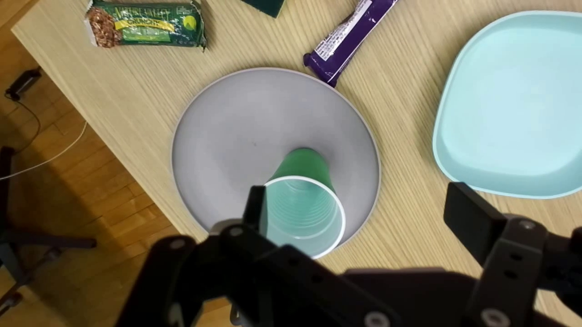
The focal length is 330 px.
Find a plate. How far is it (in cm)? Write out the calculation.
Position in the image: (267, 111)
Opposite edges: (173, 142), (379, 163)
Size in pixels = sqrt((379 - 173)**2 + (163 - 142)**2) = 207 px
Actual size ~ 25.8 cm
Depth = focal length * actual size / size in pixels = 330 * 25.8 / 207 = 41.1 cm
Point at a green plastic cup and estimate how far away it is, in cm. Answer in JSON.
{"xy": [306, 225], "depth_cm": 35.9}
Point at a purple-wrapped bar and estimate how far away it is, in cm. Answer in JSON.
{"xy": [328, 59], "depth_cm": 35.0}
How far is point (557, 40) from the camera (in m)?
0.327
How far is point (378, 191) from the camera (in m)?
0.405
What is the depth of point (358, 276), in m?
0.097
